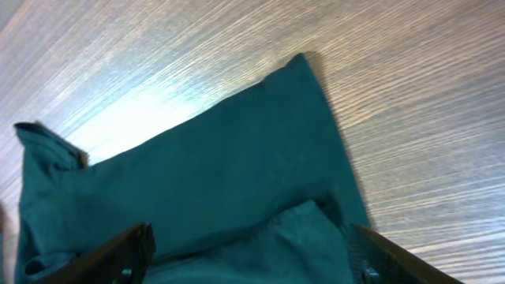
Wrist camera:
[request] The gripper tips — how far from the dark green knit garment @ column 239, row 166? (Unit: inches) Leave out the unit.
[reply] 7.3
